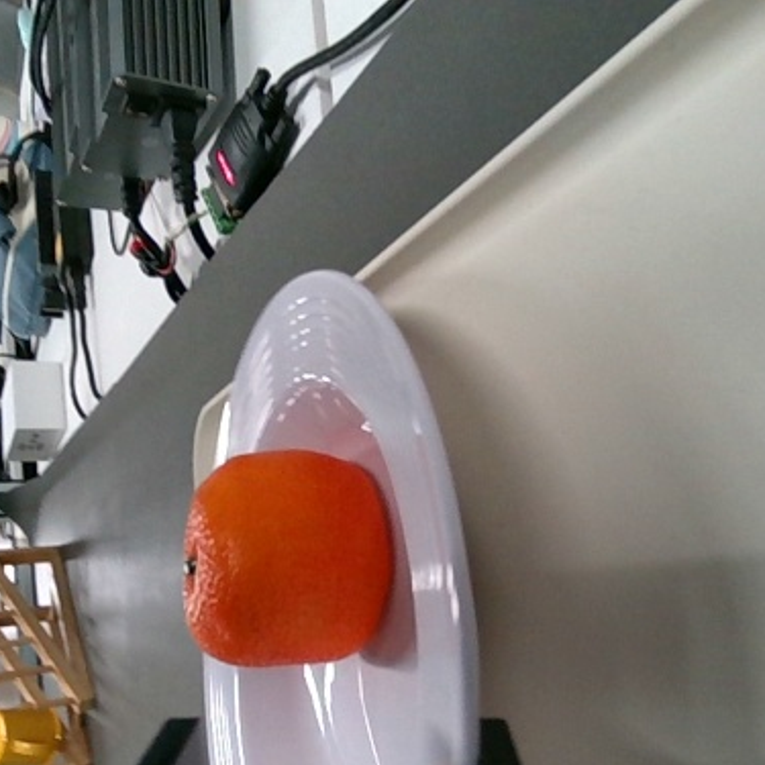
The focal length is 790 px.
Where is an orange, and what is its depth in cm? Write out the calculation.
Position in the image: (288, 529)
Edges: (288, 451), (288, 664)
Size in the image = 664 - 451 = 213 px
True size ≈ 6.1 cm
Distance from the camera = focal length · true size / size in the image = 790 · 6.1 / 213 = 22.6 cm
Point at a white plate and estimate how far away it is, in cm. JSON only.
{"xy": [343, 761], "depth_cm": 27.4}
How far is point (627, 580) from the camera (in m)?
0.172
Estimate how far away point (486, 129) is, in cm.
21.2
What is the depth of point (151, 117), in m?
0.414
